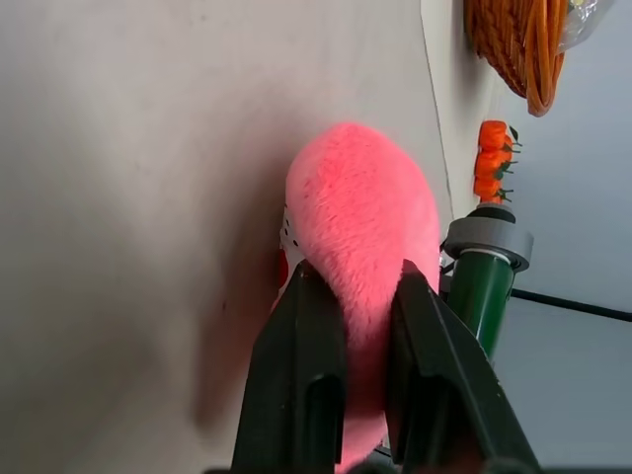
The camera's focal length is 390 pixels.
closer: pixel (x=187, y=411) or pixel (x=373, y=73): pixel (x=187, y=411)
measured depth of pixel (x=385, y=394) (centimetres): 7
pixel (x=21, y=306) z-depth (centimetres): 6
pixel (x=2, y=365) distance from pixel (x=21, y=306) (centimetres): 1
